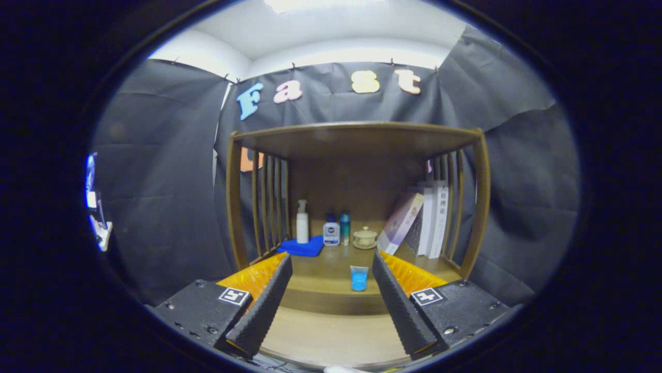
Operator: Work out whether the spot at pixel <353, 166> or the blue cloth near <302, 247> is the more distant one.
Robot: The spot at pixel <353, 166>.
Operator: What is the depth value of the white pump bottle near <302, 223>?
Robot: Approx. 576 mm.
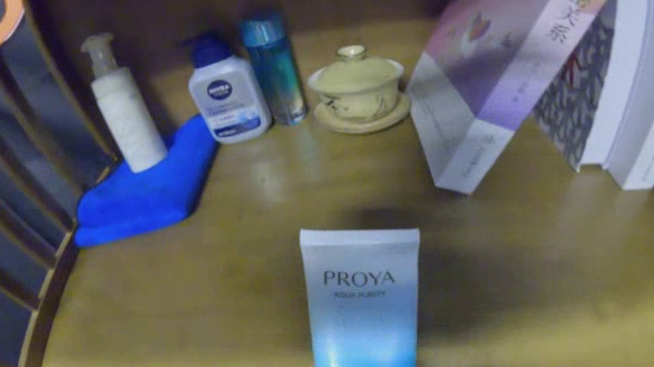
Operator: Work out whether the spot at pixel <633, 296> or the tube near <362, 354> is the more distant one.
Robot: The spot at pixel <633, 296>.
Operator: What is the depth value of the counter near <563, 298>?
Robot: Approx. 163 mm.
